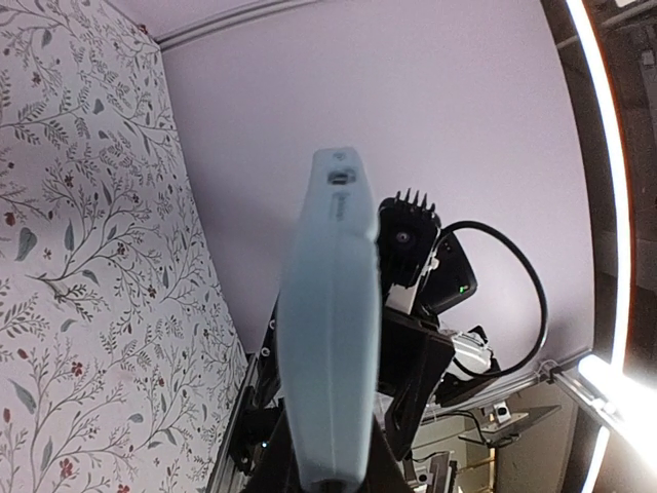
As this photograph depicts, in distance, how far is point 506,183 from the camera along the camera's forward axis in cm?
71.9

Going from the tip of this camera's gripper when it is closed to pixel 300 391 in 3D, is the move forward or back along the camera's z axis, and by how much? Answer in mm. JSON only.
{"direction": "back", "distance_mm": 42}

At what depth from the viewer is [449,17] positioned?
2.129ft

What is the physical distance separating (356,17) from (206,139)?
415 millimetres

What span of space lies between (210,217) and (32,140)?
0.481 metres

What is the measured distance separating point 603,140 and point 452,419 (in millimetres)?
2375

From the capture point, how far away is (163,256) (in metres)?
0.471

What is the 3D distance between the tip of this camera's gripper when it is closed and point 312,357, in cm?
5.6

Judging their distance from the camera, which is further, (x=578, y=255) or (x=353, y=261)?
(x=578, y=255)

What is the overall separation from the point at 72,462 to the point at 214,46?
754 millimetres

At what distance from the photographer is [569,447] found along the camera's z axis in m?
2.491

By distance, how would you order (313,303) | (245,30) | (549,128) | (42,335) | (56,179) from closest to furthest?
(313,303) < (42,335) < (56,179) < (245,30) < (549,128)

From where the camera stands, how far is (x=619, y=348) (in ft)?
5.673

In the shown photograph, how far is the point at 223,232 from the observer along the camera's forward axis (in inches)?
28.29

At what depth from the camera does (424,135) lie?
0.697 meters

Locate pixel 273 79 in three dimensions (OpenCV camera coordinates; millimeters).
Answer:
(-107, -335, 668)

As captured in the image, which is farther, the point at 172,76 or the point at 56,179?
the point at 172,76

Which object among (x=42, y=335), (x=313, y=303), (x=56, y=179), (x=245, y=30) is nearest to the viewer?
(x=313, y=303)

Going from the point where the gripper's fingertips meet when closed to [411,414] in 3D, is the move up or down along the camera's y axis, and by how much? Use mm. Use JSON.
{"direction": "down", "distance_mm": 42}

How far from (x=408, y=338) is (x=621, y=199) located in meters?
2.215

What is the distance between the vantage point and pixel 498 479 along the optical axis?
4.150 m

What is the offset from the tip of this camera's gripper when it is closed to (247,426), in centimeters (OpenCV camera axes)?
(-13.6, 27.4, 45.5)

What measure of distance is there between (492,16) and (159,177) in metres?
0.799

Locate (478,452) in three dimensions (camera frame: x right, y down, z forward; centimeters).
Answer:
(242.1, 331.8, 446.9)

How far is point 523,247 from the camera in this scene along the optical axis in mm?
747

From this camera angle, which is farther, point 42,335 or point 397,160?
point 397,160

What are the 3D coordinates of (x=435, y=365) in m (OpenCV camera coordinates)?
(0.066, 0.073, 0.192)
